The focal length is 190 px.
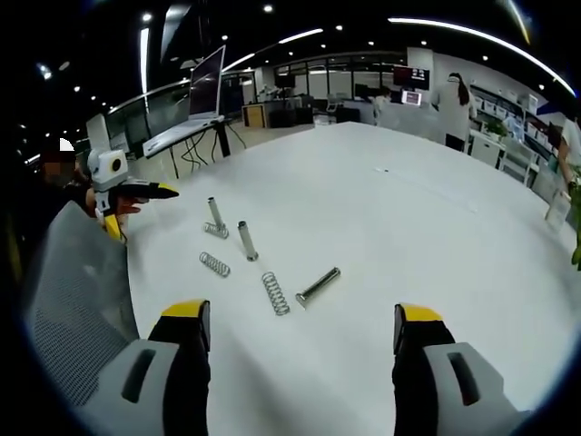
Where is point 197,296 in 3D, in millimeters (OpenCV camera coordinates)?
(-127, 94, 207)

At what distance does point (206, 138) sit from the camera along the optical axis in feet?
13.774

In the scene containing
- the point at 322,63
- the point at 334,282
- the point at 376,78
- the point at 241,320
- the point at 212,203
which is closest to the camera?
the point at 241,320

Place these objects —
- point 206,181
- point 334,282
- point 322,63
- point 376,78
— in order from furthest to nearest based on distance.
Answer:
1. point 322,63
2. point 376,78
3. point 206,181
4. point 334,282

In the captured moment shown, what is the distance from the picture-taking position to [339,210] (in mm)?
326

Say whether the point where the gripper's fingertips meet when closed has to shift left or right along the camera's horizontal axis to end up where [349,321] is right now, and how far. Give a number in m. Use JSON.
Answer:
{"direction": "right", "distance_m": 0.049}

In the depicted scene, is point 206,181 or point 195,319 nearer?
point 195,319

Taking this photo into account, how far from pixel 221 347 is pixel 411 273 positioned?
240mm

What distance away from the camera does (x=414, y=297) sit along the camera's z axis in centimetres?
18.3

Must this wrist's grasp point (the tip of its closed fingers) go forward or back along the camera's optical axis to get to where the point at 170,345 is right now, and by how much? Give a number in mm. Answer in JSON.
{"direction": "back", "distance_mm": 77}

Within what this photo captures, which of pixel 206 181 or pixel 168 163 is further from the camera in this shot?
pixel 168 163

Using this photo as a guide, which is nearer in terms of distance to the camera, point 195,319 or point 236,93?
point 195,319

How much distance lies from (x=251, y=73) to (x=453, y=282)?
6.773m

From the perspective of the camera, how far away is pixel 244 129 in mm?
4877

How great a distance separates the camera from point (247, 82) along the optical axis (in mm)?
4734

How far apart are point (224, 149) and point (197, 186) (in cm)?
35.4

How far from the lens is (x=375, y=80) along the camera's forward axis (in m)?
3.762

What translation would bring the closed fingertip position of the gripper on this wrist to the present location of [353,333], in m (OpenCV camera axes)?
(0.051, 0.050, 0.038)

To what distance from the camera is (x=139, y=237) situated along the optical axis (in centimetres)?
31.1

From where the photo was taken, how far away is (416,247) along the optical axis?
24.3 centimetres

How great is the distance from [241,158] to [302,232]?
42.7cm

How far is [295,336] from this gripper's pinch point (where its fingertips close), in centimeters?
6.7

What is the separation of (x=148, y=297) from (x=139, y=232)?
209 millimetres

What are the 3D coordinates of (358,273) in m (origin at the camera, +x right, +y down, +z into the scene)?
(0.073, 0.063, 0.222)

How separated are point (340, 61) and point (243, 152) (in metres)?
5.647

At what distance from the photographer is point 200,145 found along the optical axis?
3765mm

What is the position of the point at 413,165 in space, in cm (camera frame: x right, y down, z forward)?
(33.9, -16.6, 47.6)
